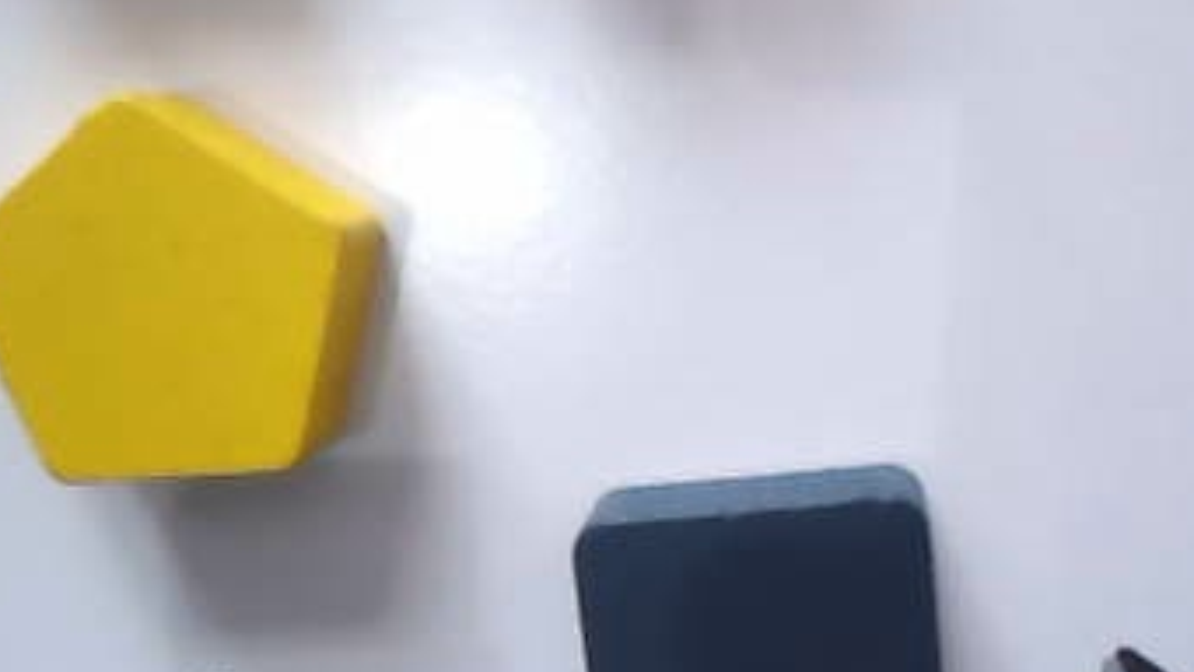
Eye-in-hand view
To be horizontally centred in the photo, the yellow pentagon at column 173, row 281 would need to move right.
From the camera's view, relative to the yellow pentagon at column 173, row 281, the cube at column 758, row 610 is on the right.
The way the cube at column 758, row 610 must go, vertically in the frame, to land at the yellow pentagon at column 173, row 281 is up.
